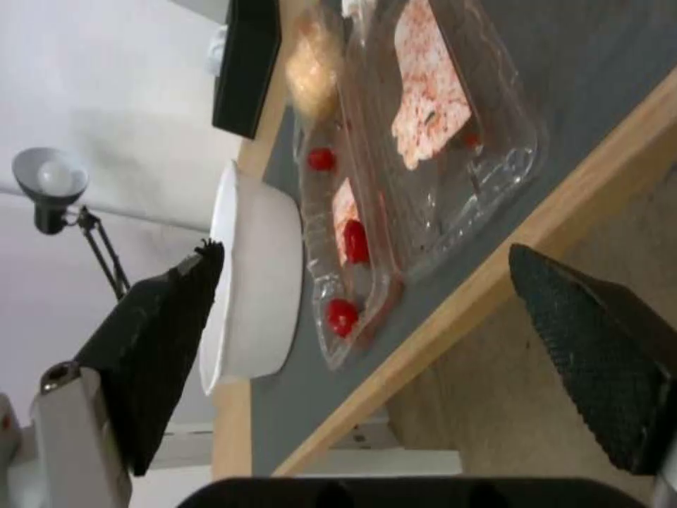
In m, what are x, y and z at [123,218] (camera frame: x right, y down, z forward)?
(-0.681, -0.082, 1.073)

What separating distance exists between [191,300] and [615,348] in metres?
0.109

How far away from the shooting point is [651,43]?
134 millimetres

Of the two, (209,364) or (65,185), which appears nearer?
(209,364)

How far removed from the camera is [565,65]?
163 mm

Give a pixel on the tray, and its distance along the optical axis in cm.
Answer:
[422,176], 23.9 cm

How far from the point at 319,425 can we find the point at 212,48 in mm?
654

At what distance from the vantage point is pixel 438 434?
1.172 metres

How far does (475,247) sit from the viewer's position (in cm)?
20.0

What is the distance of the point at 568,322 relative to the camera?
0.301ft

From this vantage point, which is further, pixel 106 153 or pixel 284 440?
pixel 106 153

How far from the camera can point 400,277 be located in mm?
241

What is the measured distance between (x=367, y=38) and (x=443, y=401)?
1.049 meters

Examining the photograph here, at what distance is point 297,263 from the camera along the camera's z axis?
41.4 cm

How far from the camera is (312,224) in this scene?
1.119 ft

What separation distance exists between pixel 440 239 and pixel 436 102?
6.7cm

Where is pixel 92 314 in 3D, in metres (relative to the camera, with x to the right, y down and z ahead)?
(-0.748, 0.139, 1.028)

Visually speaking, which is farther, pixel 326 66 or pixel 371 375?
pixel 326 66
